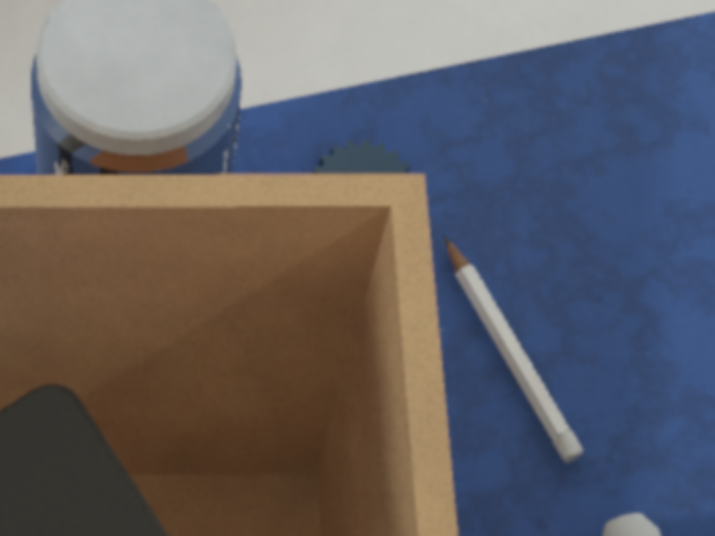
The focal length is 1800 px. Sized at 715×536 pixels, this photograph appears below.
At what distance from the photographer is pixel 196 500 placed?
70.0 centimetres

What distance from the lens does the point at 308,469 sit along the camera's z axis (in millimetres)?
707

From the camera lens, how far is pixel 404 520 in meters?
0.498

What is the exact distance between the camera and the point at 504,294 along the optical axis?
76.1 cm

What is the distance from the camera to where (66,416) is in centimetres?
53.3

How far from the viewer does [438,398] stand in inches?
19.46
